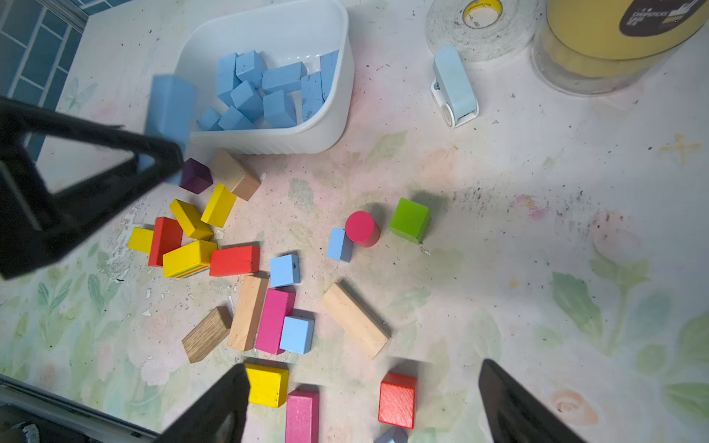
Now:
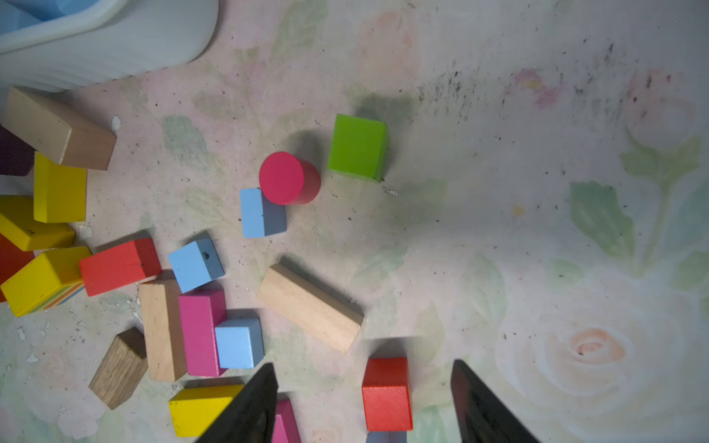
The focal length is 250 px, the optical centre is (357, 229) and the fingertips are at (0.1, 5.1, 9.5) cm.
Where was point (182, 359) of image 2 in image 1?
[253, 336]
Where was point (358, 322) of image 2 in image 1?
[386, 337]
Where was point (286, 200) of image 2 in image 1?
[359, 240]
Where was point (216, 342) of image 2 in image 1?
[283, 328]
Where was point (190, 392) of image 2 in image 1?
[249, 365]
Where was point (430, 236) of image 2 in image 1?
[449, 288]
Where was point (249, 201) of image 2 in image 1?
[335, 235]
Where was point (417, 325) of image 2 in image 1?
[429, 353]
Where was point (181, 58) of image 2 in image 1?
[316, 150]
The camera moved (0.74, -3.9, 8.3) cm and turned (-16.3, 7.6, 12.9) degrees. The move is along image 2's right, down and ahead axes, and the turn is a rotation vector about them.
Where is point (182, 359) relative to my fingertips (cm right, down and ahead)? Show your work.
Match in image 1: (253, 336)
Lens distortion: small
With the camera's turn undone = (253, 336) rotated by (16.3, -7.6, -12.9) degrees = (242, 286)
Disparity in y = 286 − 359 = -73 px
Pixels from centre = 286 − 229 = 57 px
Depth = (focal length × move down − pixels from centre × move ahead) ÷ disparity = (250 × (-3.9) − 57 × 8.3) ÷ (-73) = (-975 − 473.1) ÷ (-73) = -1448.1 ÷ (-73) = 19.8 cm
Right of the camera ≈ -13.9 cm
Down from the camera ≈ 9.7 cm
From the fingertips = (right, down, depth) − fingertips = (-13.9, 9.7, 19.8) − (0.1, 5.1, 9.5) = (-14.0, 4.6, 10.3) cm
Would the fingertips close on that exact spot? no
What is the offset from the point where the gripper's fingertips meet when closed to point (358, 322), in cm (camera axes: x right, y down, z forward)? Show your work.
Match in image 1: (386, 337)
Lens distortion: small
With the camera's turn undone = (386, 337) rotated by (16.3, -7.6, -12.9) degrees = (366, 255)
Disparity in y = 255 − 322 = -67 px
Pixels from centre = 255 − 229 = 26 px
Depth = (focal length × move down − pixels from centre × move ahead) ÷ disparity = (250 × (-3.9) − 26 × 8.3) ÷ (-67) = (-975 − 215.8) ÷ (-67) = -1190.8 ÷ (-67) = 17.8 cm
Right of the camera ≈ 0.0 cm
Down from the camera ≈ 6.2 cm
From the fingertips = (right, down, depth) − fingertips = (0.0, 6.2, 17.8) − (0.1, 5.1, 9.5) = (-0.1, 1.1, 8.3) cm
Would the fingertips close on that exact spot? no
